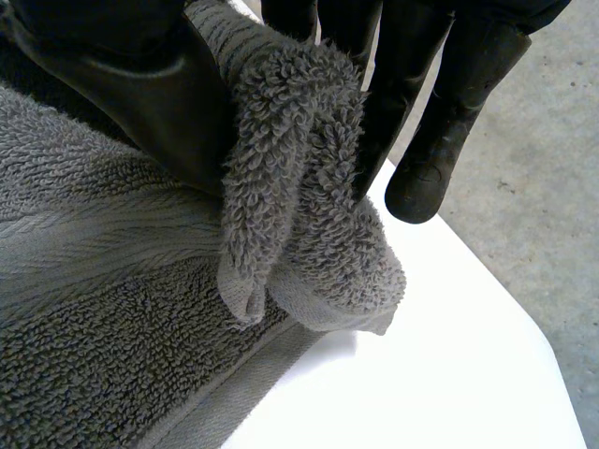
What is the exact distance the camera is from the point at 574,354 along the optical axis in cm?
59.1

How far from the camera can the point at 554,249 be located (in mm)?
572

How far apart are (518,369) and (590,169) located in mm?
319

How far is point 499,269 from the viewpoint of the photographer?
2.010ft

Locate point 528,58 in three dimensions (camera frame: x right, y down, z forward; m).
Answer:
(0.340, -0.239, 0.534)

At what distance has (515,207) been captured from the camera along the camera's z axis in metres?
0.583

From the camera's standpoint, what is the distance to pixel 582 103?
20.43 inches

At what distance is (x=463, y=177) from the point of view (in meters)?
0.607

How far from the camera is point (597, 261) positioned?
1.808 ft

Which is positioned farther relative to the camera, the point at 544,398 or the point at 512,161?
the point at 512,161

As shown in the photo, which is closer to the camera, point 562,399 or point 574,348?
point 562,399

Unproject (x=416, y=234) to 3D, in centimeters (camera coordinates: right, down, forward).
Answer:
(16.1, 1.7, 49.0)

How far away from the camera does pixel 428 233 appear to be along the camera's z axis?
528mm

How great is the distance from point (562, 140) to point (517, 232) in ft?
0.495

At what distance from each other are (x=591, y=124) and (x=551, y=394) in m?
0.372

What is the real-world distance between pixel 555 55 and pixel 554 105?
2.69 inches

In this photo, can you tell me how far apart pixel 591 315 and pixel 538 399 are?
26.4 centimetres

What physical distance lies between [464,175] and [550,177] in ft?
0.395

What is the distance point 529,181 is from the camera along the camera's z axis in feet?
1.861

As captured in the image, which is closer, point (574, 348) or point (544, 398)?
point (544, 398)

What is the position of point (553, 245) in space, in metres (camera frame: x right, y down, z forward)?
(0.403, 0.038, 0.571)
